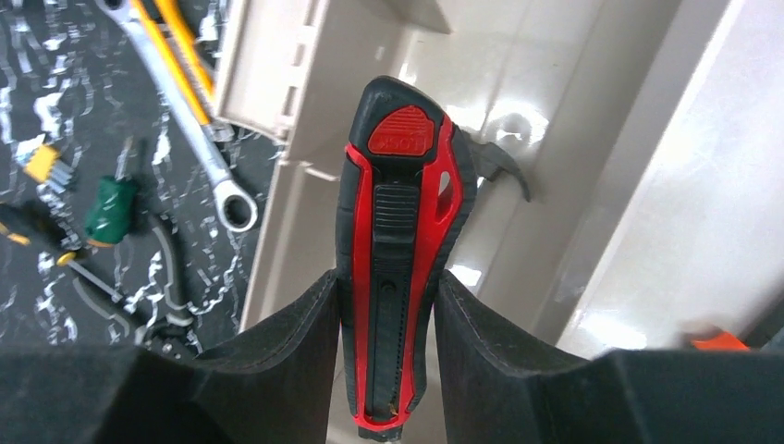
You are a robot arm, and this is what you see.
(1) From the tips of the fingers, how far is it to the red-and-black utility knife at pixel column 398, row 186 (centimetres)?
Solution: 4.9 centimeters
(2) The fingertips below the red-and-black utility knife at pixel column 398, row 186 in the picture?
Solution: yes
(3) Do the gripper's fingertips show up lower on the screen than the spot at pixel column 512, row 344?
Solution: no
